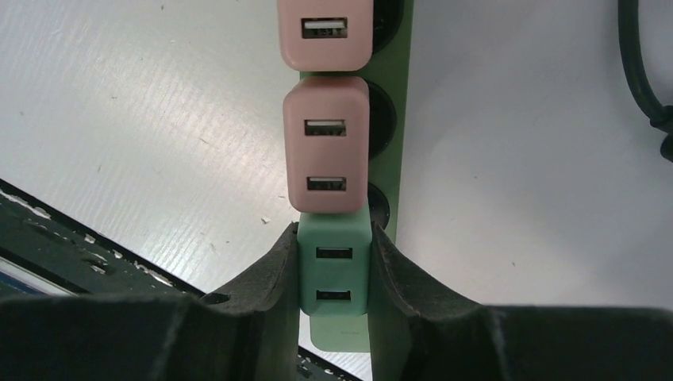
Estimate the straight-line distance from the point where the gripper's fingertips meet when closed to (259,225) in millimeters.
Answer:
70

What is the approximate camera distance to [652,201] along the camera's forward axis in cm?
19.3

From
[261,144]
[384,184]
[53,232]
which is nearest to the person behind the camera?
[384,184]

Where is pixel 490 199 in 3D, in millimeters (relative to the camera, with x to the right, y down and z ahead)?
(86, 5, 194)

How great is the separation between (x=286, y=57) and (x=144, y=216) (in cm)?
15.5

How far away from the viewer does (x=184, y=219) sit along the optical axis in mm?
202

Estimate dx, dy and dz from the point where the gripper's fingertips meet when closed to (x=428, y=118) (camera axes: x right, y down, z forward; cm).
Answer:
(4.8, -5.4, 2.6)

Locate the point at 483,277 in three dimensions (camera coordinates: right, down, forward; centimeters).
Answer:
(9.2, 5.5, 21.6)

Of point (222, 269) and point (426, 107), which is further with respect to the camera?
point (222, 269)

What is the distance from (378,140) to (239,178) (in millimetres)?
85

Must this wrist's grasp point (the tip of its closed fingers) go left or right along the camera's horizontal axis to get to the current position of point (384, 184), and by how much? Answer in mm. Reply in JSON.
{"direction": "right", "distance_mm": 23}

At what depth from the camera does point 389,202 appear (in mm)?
165

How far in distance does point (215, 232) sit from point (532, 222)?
188 millimetres

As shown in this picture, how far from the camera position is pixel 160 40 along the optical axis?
0.16 metres

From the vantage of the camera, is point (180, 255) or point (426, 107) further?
point (180, 255)

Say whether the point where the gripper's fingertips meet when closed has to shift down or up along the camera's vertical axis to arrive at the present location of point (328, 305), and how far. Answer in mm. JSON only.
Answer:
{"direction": "down", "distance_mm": 25}

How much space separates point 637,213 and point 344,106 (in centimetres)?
20.0

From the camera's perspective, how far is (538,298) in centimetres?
22.2

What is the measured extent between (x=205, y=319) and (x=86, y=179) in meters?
0.20

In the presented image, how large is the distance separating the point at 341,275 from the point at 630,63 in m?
0.16

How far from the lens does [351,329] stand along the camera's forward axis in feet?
0.64

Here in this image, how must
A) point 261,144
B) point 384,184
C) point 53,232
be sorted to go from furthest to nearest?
1. point 53,232
2. point 261,144
3. point 384,184

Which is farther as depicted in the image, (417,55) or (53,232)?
(53,232)

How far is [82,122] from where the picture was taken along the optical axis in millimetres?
179

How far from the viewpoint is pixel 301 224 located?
0.12 metres

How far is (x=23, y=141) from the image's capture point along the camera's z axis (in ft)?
0.60

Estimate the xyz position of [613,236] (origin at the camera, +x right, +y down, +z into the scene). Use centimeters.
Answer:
(16.4, 2.8, 20.3)
